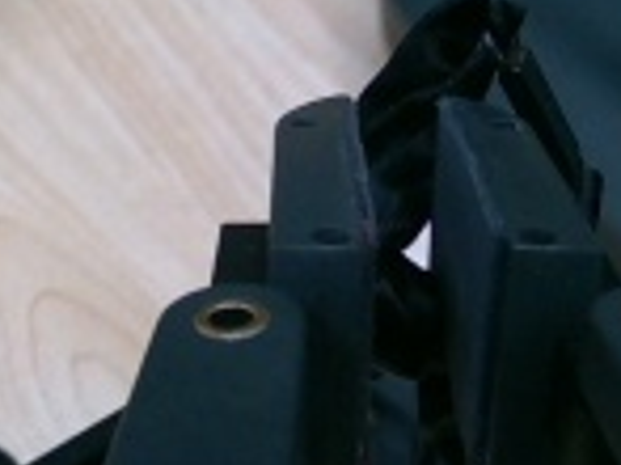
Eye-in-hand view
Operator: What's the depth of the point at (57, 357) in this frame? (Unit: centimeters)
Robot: 22
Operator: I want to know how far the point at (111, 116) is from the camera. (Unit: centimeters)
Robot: 26
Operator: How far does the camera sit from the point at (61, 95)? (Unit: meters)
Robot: 0.27
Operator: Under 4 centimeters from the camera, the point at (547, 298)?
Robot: no
